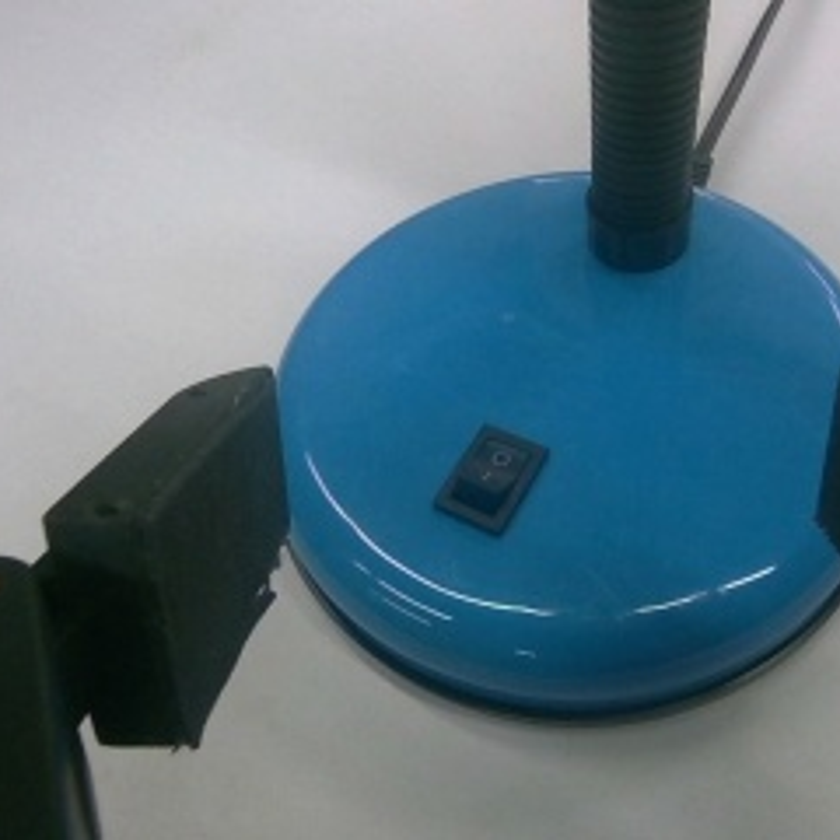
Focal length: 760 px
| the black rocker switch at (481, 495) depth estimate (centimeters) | 15 |
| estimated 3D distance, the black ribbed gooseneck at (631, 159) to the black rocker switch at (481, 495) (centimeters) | 8 |
